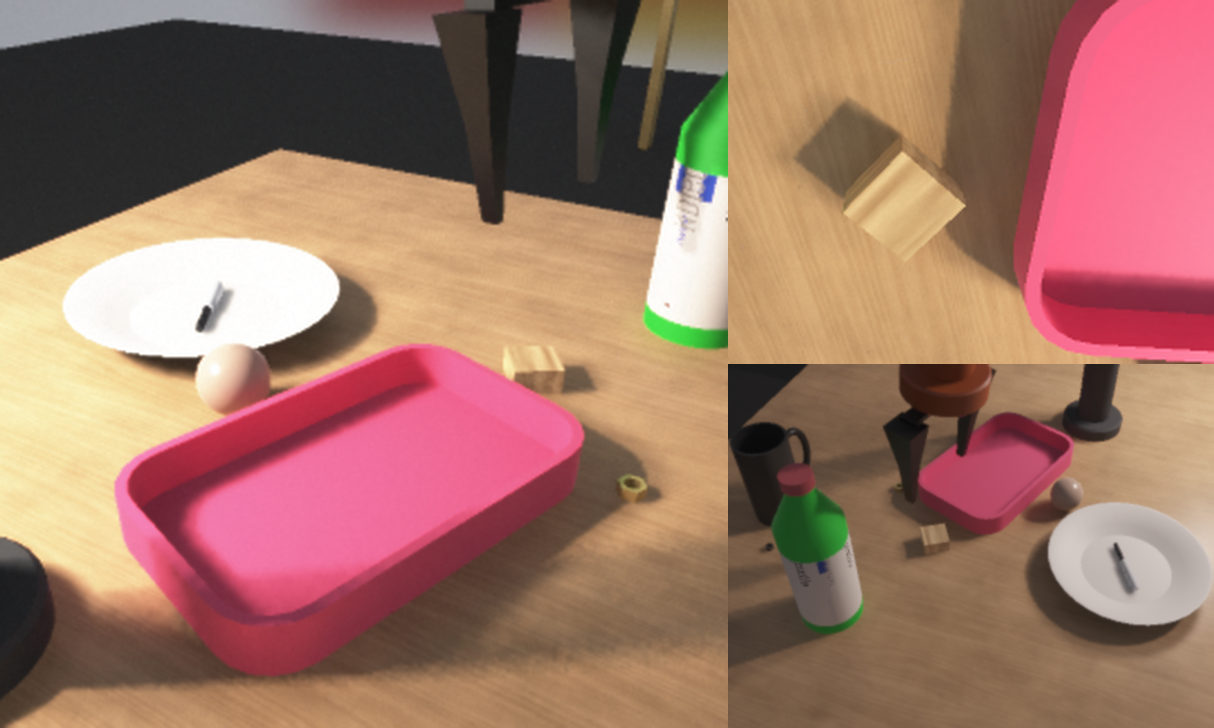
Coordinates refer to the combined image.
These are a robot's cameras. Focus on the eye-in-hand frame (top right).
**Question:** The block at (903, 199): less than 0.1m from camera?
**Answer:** Nope.

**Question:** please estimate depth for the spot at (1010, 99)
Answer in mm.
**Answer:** About 237mm.

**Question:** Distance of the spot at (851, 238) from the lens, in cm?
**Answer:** About 25.2cm.

